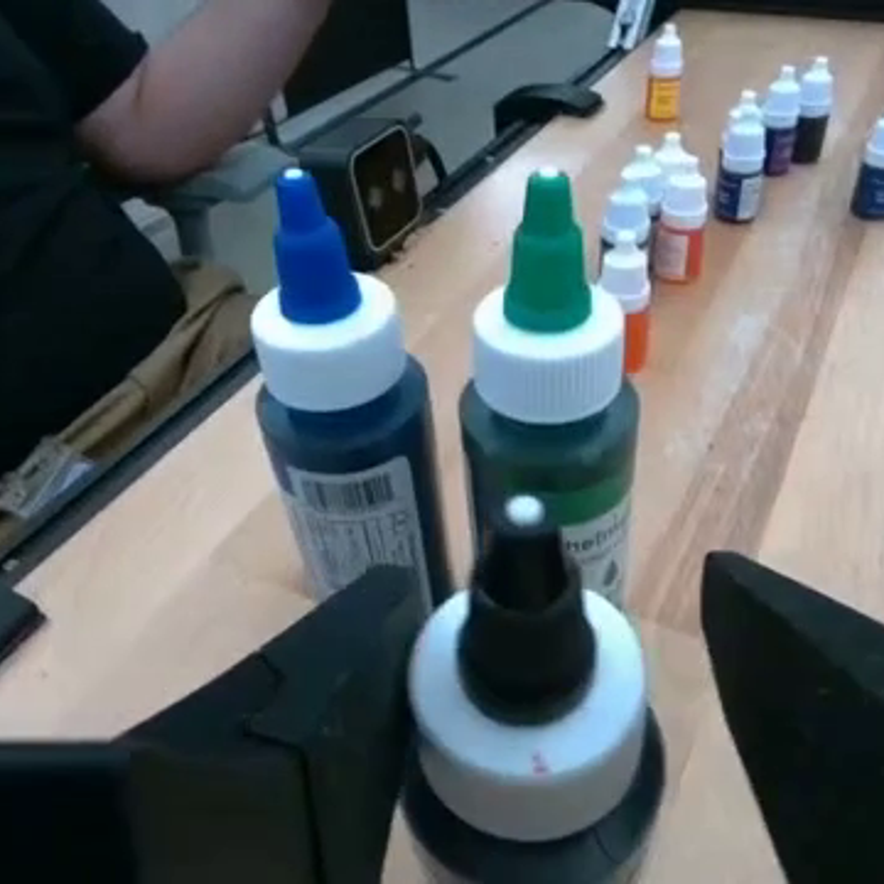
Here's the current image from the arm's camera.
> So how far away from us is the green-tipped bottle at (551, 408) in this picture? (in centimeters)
Roughly 13.9 cm.
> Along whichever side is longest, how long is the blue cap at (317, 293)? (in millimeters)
Roughly 24 mm.
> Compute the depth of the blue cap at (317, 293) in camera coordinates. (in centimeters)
Roughly 13.9 cm.
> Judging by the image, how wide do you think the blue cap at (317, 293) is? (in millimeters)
Roughly 11 mm.
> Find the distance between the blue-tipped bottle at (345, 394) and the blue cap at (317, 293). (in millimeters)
Roughly 19 mm.
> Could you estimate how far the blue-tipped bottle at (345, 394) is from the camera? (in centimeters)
Roughly 14.6 cm.
